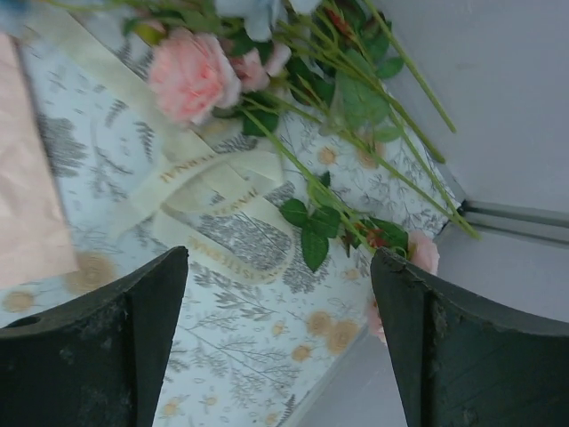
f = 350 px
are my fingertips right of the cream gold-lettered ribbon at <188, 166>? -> Yes
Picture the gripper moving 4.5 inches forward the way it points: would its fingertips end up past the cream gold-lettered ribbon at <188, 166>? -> No
